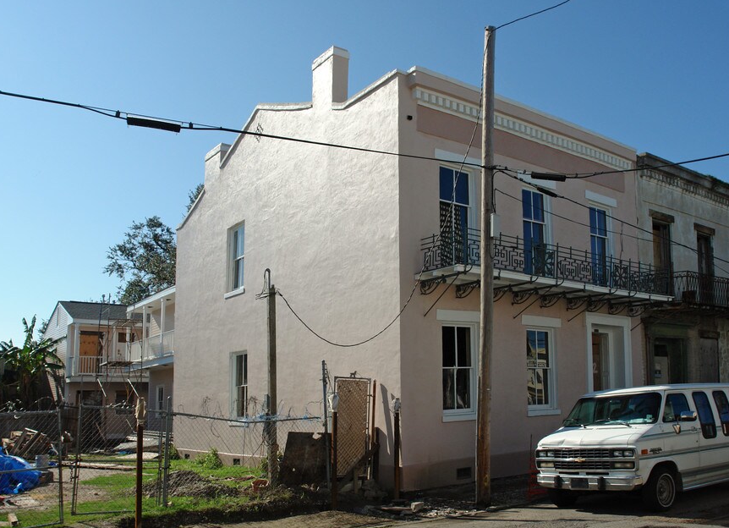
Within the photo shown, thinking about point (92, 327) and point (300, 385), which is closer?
point (300, 385)

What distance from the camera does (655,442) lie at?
10659 mm

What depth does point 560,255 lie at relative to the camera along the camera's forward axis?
16242 mm

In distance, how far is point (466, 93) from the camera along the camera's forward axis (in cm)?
1501

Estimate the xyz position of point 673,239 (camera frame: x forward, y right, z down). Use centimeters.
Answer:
(2052, 865, -67)

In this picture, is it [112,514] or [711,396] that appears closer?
[112,514]

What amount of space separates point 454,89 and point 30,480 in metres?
11.2

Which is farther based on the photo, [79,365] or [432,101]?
[79,365]

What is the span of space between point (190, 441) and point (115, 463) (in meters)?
2.07

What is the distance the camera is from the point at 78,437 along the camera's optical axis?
10.5 m

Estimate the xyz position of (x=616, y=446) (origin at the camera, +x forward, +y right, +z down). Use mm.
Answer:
(10457, 3615, 2610)

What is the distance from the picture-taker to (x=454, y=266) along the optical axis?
12.9 metres

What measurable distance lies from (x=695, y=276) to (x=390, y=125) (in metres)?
11.2

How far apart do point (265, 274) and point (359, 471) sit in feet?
19.5

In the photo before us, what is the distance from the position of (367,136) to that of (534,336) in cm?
566

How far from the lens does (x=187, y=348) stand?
21.2m

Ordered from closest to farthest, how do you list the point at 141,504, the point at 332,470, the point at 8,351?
the point at 141,504
the point at 332,470
the point at 8,351

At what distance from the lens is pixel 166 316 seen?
31.4 meters

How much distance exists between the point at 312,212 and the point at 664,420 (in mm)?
8479

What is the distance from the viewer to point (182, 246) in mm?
22395

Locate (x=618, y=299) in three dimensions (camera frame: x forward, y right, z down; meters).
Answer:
(17.05, 5.92, 0.82)

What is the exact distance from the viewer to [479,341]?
13036 millimetres

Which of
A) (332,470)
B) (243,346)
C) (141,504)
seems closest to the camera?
(141,504)
